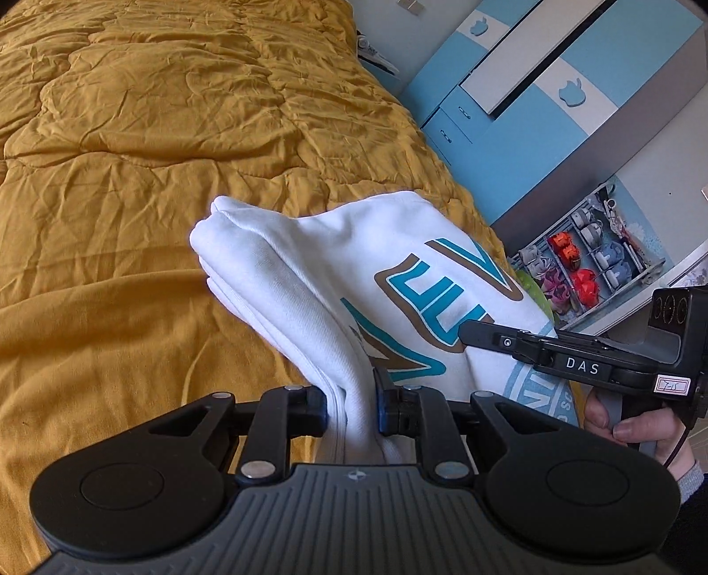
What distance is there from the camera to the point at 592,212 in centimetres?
132.5

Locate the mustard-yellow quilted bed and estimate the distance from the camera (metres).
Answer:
(155, 132), 0.249 metres

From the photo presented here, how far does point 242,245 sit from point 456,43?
2193 millimetres

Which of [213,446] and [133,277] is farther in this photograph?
[133,277]

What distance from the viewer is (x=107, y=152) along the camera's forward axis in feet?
0.69

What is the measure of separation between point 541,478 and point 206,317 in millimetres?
181

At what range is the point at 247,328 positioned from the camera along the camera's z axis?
193 millimetres

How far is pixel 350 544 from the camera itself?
0.04m

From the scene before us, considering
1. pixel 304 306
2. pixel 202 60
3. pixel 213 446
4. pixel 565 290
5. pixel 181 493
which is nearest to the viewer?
pixel 181 493

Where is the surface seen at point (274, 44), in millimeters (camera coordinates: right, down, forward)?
(-185, -571, 576)

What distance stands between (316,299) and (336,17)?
1.50 meters

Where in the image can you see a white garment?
(336, 265)

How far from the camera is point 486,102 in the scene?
1389 mm

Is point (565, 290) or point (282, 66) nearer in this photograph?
point (282, 66)

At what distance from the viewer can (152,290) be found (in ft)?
0.55

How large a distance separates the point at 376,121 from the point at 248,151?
37.7cm

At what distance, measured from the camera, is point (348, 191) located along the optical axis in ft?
1.16

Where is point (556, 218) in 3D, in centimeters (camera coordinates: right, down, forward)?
(109.1, -41.8, 152.6)

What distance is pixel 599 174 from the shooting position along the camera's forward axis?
127.9cm
